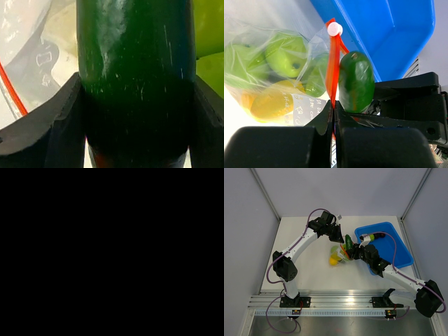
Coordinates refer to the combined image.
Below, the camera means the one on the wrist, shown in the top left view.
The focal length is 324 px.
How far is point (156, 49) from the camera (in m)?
0.11
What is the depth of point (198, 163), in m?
0.12
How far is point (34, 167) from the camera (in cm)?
6.6
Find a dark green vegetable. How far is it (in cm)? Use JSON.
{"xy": [135, 4], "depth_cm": 10.3}
